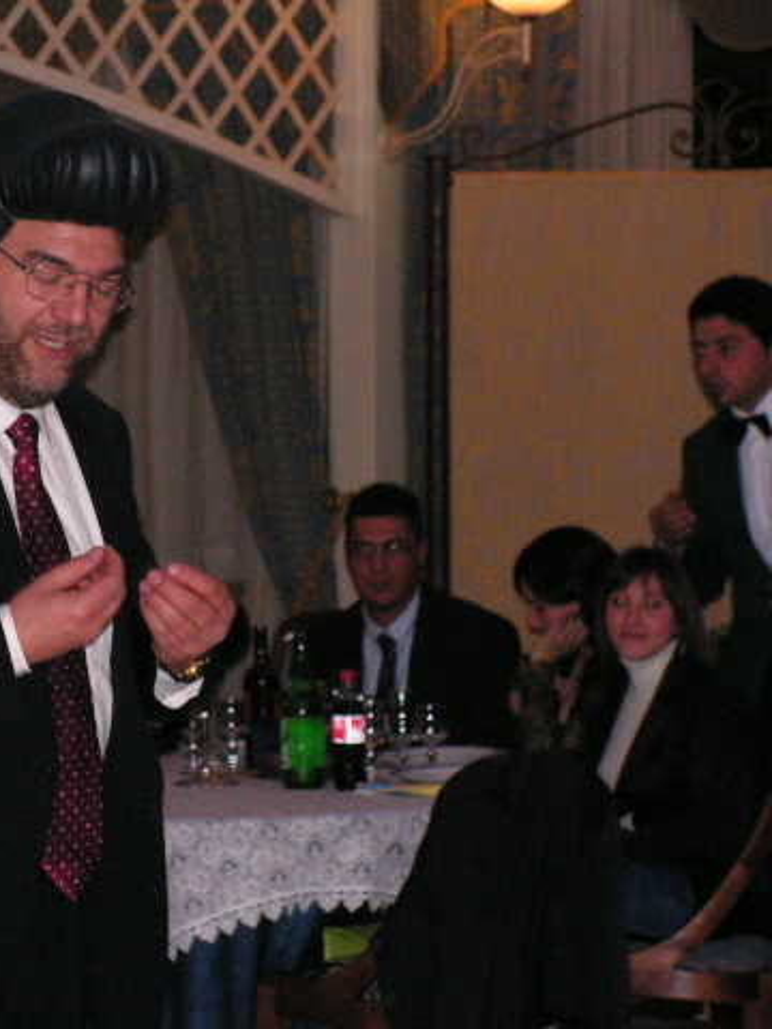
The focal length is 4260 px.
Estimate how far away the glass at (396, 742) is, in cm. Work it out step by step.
Opposite edges: (399, 696), (392, 778)
Physical span ~ 16.1 cm
Span in the image = sqrt((399 - 392)**2 + (778 - 696)**2) = 82 px
Distance = focal length * physical span / span in the image = 4260 * 16.1 / 82 = 836.4 cm
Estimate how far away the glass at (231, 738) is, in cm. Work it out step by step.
Opposite edges: (232, 697), (231, 779)
Physical span ~ 15.7 cm
Span in the image = sqrt((232 - 231)**2 + (779 - 697)**2) = 82 px
Distance = focal length * physical span / span in the image = 4260 * 15.7 / 82 = 815.6 cm
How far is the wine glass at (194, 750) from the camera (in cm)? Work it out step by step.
Opposite edges: (197, 708), (196, 783)
Physical span ~ 14.5 cm
Span in the image = sqrt((197 - 196)**2 + (783 - 708)**2) = 75 px
Distance = focal length * physical span / span in the image = 4260 * 14.5 / 75 = 823.6 cm
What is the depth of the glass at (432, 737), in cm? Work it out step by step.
Opposite edges: (424, 703), (437, 762)
Physical span ~ 12.2 cm
Span in the image = sqrt((437 - 424)**2 + (762 - 703)**2) = 60 px
Distance = focal length * physical span / span in the image = 4260 * 12.2 / 60 = 866.2 cm
